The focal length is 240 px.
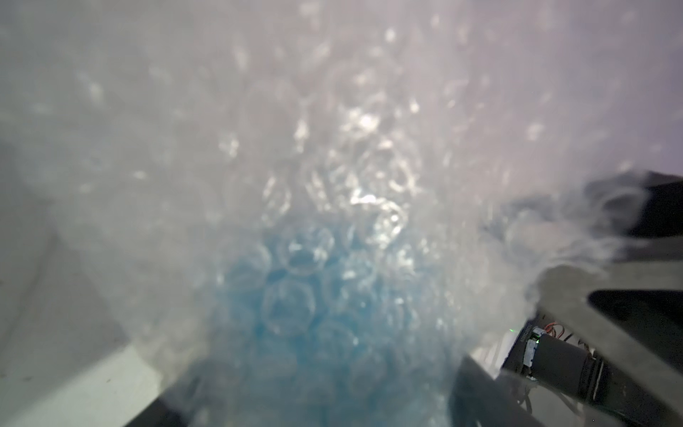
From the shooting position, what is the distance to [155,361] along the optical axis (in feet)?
0.318

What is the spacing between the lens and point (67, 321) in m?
0.085

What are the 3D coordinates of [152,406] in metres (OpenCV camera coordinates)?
(-0.052, 0.051, 0.067)

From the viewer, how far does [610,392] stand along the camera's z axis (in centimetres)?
28.1

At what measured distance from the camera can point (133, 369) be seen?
0.098m

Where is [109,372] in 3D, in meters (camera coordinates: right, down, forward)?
(-0.090, 0.060, 0.094)

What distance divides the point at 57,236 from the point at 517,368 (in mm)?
488

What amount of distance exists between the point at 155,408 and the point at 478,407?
91 millimetres

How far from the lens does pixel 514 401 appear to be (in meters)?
0.066

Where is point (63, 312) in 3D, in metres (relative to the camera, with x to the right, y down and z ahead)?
(-0.098, 0.034, 0.085)

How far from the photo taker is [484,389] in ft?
0.234

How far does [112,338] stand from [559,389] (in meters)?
0.480

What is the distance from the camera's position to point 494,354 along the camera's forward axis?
303mm

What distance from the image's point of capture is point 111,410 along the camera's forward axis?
95 millimetres

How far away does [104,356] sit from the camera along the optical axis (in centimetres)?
9.2
